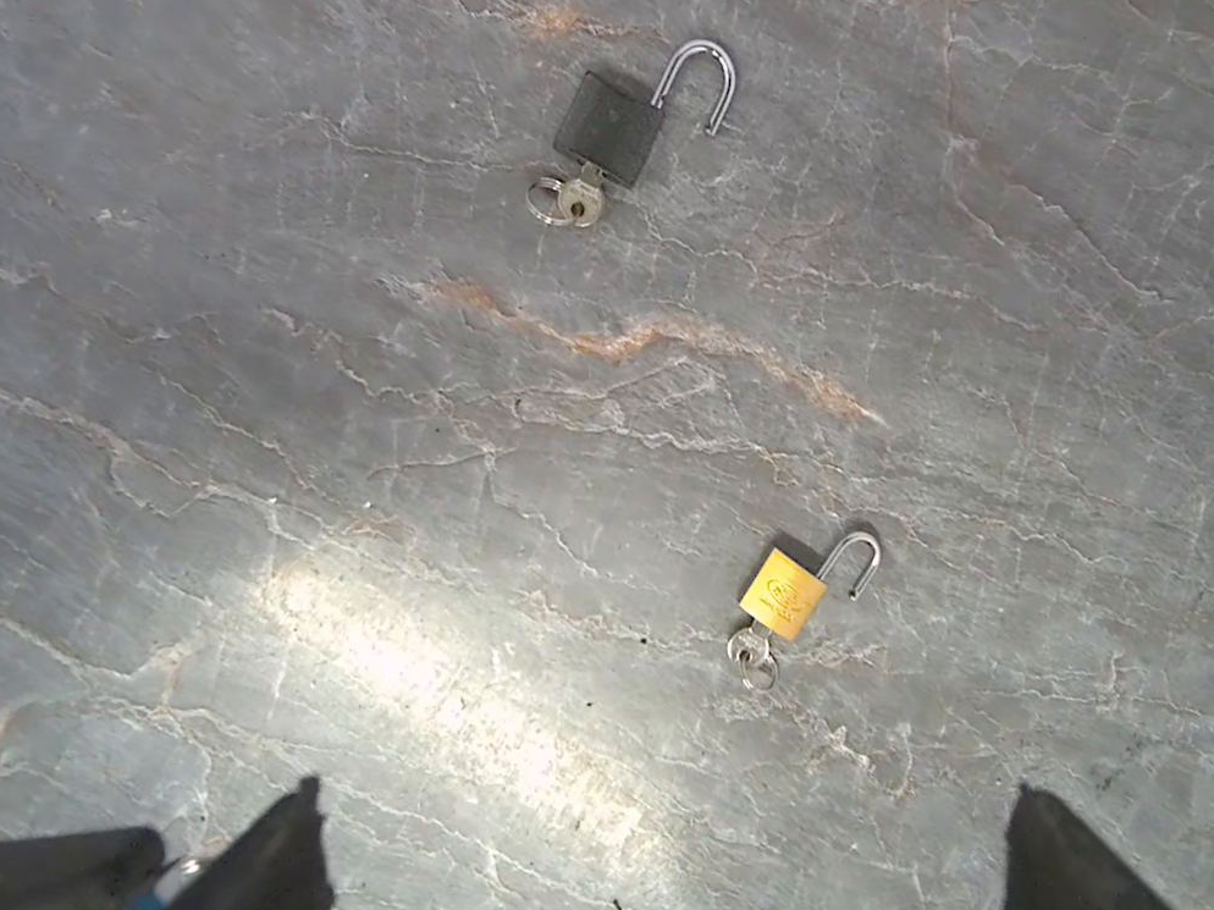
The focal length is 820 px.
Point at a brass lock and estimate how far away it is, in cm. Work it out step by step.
Pixel: (787, 589)
Edges: (733, 660), (857, 527)
Span in pixels = √((857 − 733)² + (660 − 527)²) = 182 px
Actual span ≈ 6.6 cm
Distance = focal length × actual span ÷ span in pixels = 820 × 6.6 ÷ 182 = 29.7 cm
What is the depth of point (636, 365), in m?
0.307
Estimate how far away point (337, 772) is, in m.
0.304
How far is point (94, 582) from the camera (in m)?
0.297
